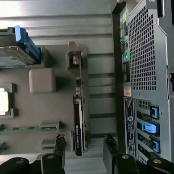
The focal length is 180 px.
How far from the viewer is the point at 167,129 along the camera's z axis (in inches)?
7.61

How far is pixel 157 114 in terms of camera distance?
21.0 cm

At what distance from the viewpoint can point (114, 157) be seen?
0.363 feet

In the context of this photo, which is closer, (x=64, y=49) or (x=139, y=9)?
(x=139, y=9)

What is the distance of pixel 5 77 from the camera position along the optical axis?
328 millimetres

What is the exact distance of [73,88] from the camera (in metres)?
0.34

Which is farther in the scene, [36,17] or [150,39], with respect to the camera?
[36,17]

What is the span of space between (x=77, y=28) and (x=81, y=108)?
169 mm

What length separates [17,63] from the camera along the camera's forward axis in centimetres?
27.8

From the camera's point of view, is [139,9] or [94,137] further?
[94,137]

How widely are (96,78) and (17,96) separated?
15.8 centimetres

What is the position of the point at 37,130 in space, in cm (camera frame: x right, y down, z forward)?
(-8.9, 7.8, 30.8)

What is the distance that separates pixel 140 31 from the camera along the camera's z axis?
25.5cm

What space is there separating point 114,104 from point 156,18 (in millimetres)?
189

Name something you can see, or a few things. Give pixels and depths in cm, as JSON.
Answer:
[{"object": "gpu", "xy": [78, 124], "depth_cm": 26.7}]

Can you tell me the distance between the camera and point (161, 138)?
0.21m

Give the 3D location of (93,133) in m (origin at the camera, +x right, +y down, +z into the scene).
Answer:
(0.012, 0.092, 0.350)

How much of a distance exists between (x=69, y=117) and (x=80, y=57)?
0.13 metres
